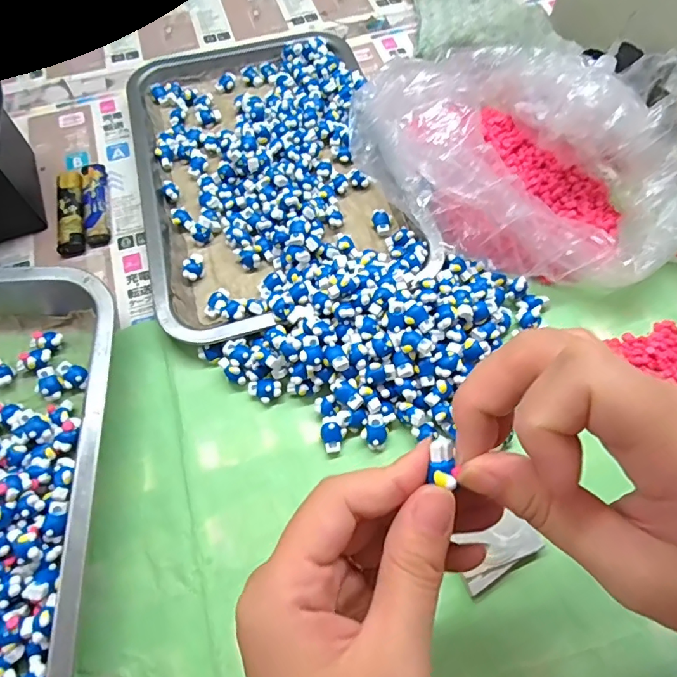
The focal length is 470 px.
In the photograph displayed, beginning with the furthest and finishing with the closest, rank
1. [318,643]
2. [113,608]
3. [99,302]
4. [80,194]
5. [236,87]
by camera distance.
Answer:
[236,87] → [80,194] → [99,302] → [113,608] → [318,643]

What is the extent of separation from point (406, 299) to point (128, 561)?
0.750 ft

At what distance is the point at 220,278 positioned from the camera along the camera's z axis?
363 mm

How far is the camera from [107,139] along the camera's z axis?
435mm

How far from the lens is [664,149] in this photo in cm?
32.6

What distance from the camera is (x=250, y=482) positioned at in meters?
0.293

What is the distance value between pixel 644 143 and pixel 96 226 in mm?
409

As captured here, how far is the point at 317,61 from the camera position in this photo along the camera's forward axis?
1.463ft

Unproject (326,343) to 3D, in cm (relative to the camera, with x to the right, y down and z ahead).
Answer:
(-0.8, 0.3, 30.3)

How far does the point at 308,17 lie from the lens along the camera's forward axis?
51.7 cm

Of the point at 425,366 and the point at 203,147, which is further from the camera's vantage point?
the point at 203,147

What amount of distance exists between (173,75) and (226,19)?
115mm

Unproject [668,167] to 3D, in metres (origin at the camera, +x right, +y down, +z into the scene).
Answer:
(0.228, -0.118, 0.328)

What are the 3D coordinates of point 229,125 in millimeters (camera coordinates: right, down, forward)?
(-101, -196, 437)

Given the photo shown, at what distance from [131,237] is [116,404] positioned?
5.67 inches

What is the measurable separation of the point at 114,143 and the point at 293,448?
1.087 ft

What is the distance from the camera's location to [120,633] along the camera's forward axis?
0.850 ft

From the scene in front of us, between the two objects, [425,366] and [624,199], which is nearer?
[425,366]

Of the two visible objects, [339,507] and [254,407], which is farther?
[254,407]

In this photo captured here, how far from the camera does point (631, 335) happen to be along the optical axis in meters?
0.331

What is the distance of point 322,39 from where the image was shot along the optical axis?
18.24 inches

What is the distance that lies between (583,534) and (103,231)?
376 millimetres

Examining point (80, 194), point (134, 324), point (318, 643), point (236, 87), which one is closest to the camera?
point (318, 643)
